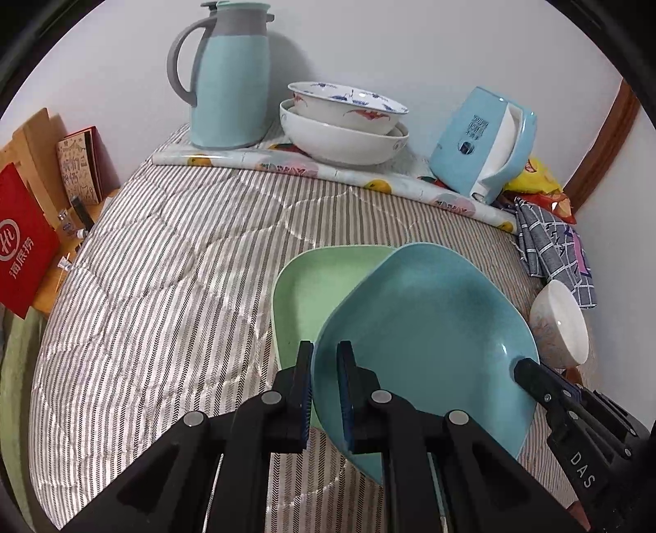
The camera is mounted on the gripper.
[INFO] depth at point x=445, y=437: 6 cm.
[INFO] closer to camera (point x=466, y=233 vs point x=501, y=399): Point x=501, y=399.
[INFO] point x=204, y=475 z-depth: 5 cm.
